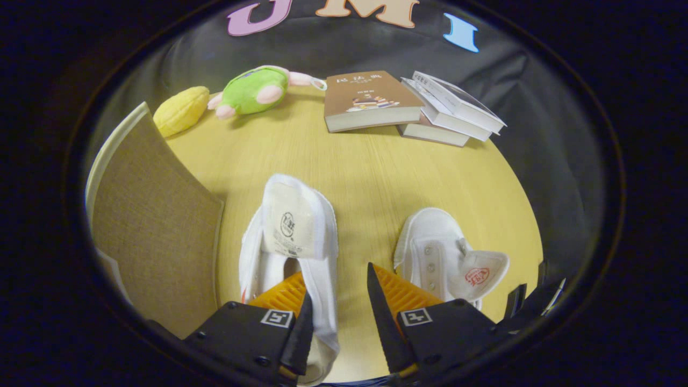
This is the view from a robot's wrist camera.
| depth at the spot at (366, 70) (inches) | 20.1 |
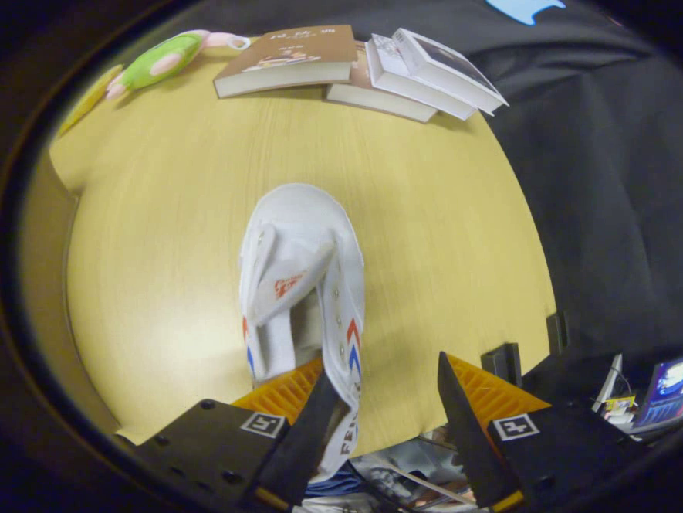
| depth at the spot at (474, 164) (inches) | 13.5 |
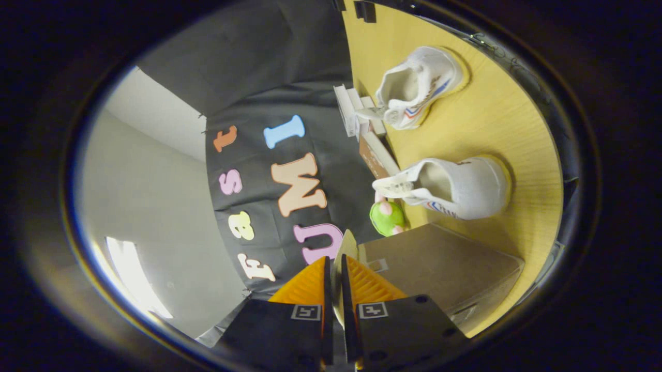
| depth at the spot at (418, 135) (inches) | 11.8 |
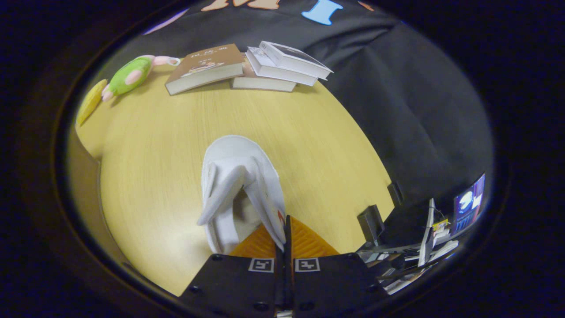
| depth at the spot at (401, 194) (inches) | 12.5 |
